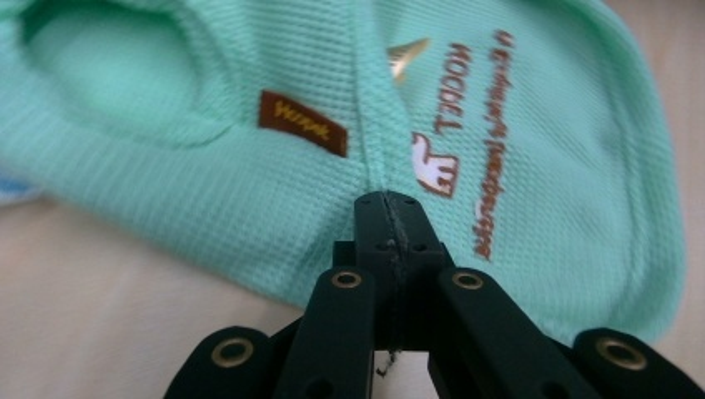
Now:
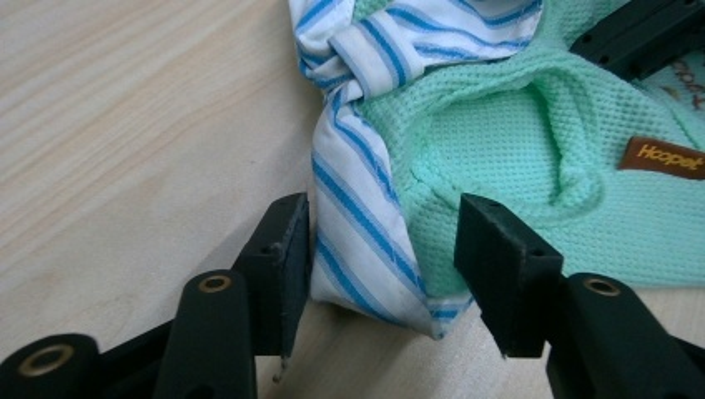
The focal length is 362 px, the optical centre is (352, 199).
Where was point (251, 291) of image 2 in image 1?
on the gripper
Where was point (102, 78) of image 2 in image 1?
out of view
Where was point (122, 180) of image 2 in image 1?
out of view
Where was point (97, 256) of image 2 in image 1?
out of view
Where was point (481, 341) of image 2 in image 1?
out of view
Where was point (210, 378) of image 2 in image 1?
on the gripper
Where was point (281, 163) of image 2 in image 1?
out of view
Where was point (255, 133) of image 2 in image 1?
out of view
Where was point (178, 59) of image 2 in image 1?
out of view
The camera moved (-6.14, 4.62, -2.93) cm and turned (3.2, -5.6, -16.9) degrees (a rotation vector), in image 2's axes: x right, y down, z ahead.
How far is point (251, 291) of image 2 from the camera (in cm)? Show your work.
Match in image 1: it moves with the camera, so can't triangulate
Depth by eye ≈ 6.8 cm
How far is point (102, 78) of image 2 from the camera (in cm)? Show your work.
Match in image 1: out of view, so can't triangulate
Depth by eye ≈ 12.6 cm
